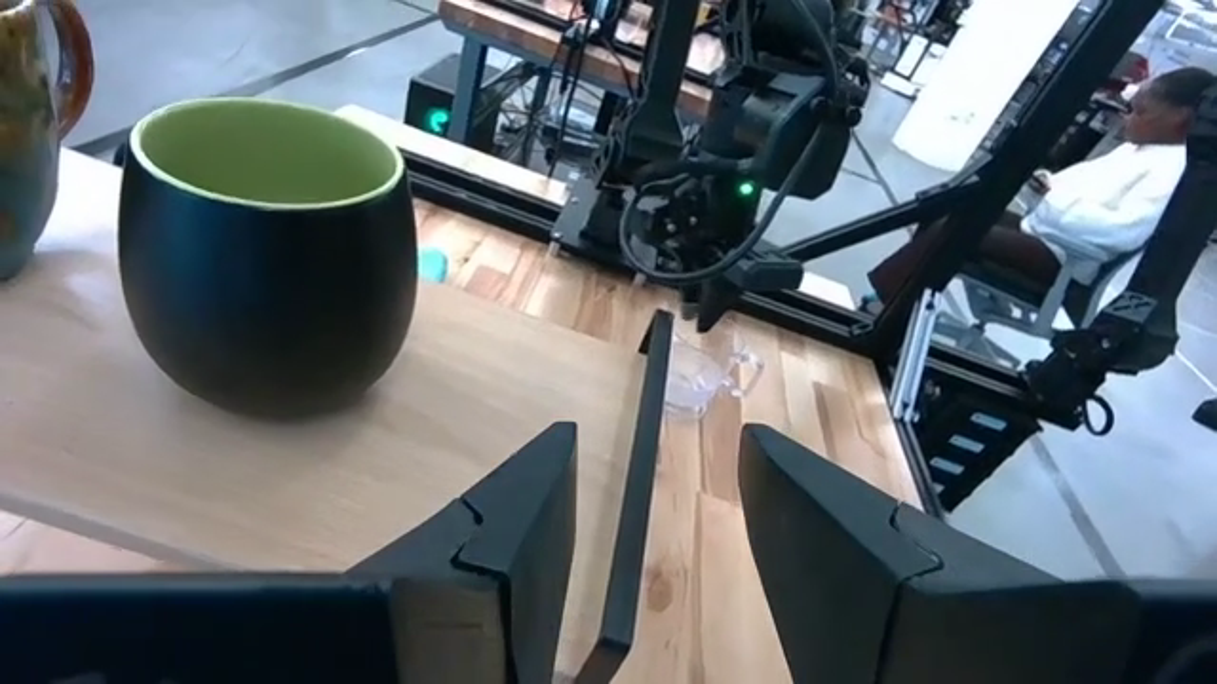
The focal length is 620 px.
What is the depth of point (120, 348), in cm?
26.1
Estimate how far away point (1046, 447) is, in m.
2.495
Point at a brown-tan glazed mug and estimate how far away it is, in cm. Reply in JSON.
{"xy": [44, 97], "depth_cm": 24.0}
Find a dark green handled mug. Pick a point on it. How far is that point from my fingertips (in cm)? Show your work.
Where the fingertips would meet: at (669, 455), depth: about 11.0 cm
Dark green handled mug: at (269, 244), depth: about 19.6 cm
Forward = object depth - fingertip depth = 19.6 - 11.0 = 8.6 cm
Right of the fingertips: about -12.0 cm
Down from the fingertips: about -5.2 cm
Straight-line distance = sqrt(forward^2 + right^2 + down^2) = sqrt(8.6^2 + (-12.0)^2 + (-5.2)^2) = 15.7 cm
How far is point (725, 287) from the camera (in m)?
0.549
